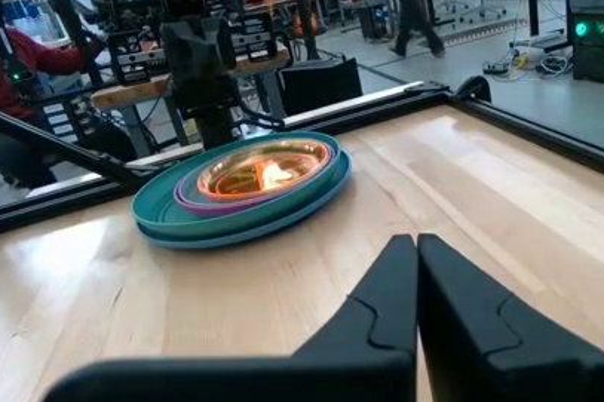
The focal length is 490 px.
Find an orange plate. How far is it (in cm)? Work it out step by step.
Position in the image: (266, 168)
Opposite edges: (197, 186), (330, 152)
Size in pixels = √((330 - 197)² + (186 - 152)²) = 137 px
True size ≈ 16.3 cm
Distance = focal length · true size / size in pixels = 490 · 16.3 / 137 = 58.3 cm
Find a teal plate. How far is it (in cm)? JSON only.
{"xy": [153, 199], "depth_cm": 57.8}
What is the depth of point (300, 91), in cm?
254.6
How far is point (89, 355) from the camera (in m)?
0.38
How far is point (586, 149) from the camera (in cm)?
50.7
